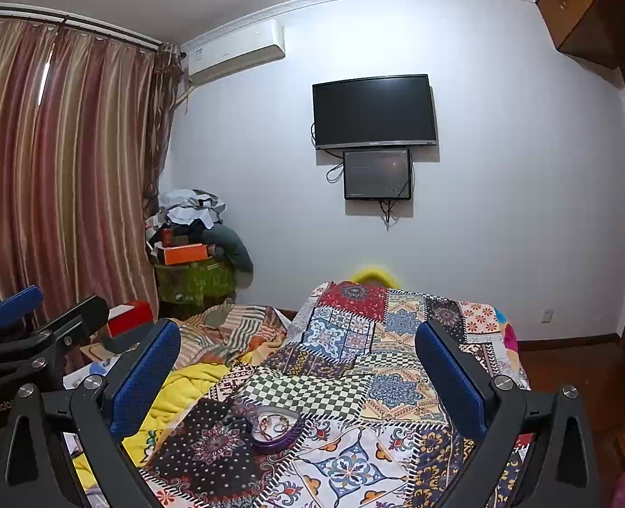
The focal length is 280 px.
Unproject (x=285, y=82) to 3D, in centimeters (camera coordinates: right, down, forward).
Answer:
(-16.9, -117.9, 165.3)

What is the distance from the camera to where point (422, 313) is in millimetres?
893

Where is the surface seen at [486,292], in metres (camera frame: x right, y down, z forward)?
(1.078, 0.244, 1.472)

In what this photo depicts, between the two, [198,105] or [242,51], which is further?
[198,105]

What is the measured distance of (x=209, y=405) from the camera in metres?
0.483

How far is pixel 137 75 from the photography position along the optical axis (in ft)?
5.233

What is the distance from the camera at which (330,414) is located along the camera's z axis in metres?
0.451

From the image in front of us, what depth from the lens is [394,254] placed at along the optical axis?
1643 mm

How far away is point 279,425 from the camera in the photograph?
0.425 m

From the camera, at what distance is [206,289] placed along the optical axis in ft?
5.613

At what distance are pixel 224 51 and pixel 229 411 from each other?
221.7 cm

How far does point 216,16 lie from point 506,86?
85.34 inches

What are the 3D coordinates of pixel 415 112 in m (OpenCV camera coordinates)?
(0.597, -0.792, 1.367)

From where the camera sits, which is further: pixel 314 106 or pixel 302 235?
pixel 302 235

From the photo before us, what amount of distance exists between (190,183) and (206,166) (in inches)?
8.20

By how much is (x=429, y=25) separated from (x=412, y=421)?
6.653 feet

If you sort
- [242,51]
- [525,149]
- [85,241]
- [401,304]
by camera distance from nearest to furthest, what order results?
[401,304]
[525,149]
[85,241]
[242,51]

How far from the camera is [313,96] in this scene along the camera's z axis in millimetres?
1554

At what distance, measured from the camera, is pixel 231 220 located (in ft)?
6.548

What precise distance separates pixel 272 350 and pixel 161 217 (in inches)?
58.53

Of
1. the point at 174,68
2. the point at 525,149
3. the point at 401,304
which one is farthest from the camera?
the point at 174,68

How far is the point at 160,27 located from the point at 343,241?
7.475ft
